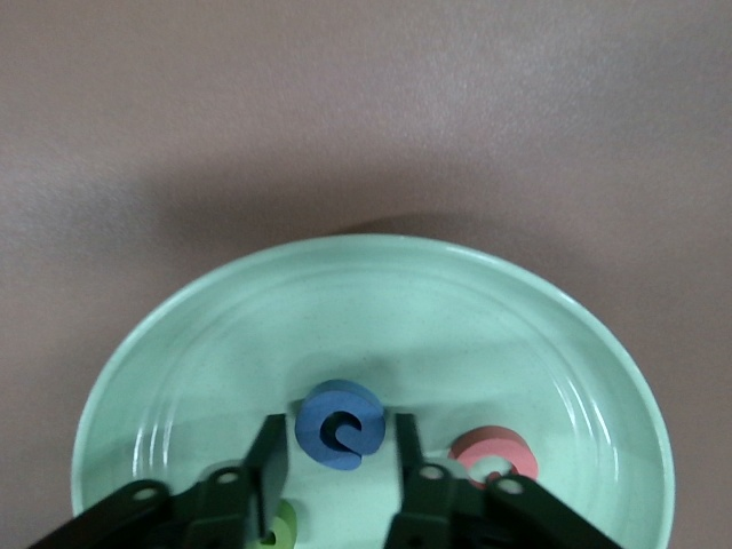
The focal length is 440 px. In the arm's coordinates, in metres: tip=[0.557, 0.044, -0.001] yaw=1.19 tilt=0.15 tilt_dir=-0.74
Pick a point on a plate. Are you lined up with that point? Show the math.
Plate: at (378, 308)
Going straight down, the gripper lands at: (339, 437)
Error right in the picture: about 0.015 m
Error up in the picture: about 0.051 m
Picture right, in the arm's axes = (cos(yaw), sin(yaw)) = (cos(1.19), sin(1.19)) = (0.372, 0.928)
Picture up, in the arm's axes = (-sin(yaw), cos(yaw)) = (-0.928, 0.372)
Move = error right * picture right + error up * picture up = 0.015 * (0.372, 0.928) + 0.051 * (-0.928, 0.372) = (-0.042, 0.033) m
New position = tip + move = (0.557, 0.044) + (-0.042, 0.033) = (0.515, 0.077) m
Distance to move = sqrt((-0.042)^2 + 0.033^2) = 0.053 m
Lined up (within 0.02 m)? 0.053 >= 0.02, so no
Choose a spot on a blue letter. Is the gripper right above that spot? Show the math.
Blue letter: at (340, 427)
Going straight down, the gripper lands at: (339, 437)
Error right in the picture: about 0.002 m
Error up in the picture: about 0.012 m
Picture right, in the arm's axes = (cos(yaw), sin(yaw)) = (cos(1.19), sin(1.19)) = (0.372, 0.928)
Picture up, in the arm's axes = (-sin(yaw), cos(yaw)) = (-0.928, 0.372)
Move = error right * picture right + error up * picture up = 0.002 * (0.372, 0.928) + 0.012 * (-0.928, 0.372) = (-0.010, 0.006) m
New position = tip + move = (0.557, 0.044) + (-0.010, 0.006) = (0.547, 0.050) m
Distance to move = sqrt((-0.010)^2 + 0.006^2) = 0.012 m
Lined up (within 0.02 m)? 0.012 < 0.02, so yes
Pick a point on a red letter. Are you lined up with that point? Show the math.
Red letter: at (491, 451)
Going straight down, the gripper lands at: (339, 437)
Error right in the picture: about 0.055 m
Error up in the picture: about -0.001 m
Picture right, in the arm's axes = (cos(yaw), sin(yaw)) = (cos(1.19), sin(1.19)) = (0.372, 0.928)
Picture up, in the arm's axes = (-sin(yaw), cos(yaw)) = (-0.928, 0.372)
Move = error right * picture right + error up * picture up = 0.055 * (0.372, 0.928) + (-0.001) * (-0.928, 0.372) = (0.021, 0.051) m
New position = tip + move = (0.557, 0.044) + (0.021, 0.051) = (0.578, 0.095) m
Distance to move = sqrt(0.021^2 + 0.051^2) = 0.055 m
Lined up (within 0.02 m)? 0.055 >= 0.02, so no
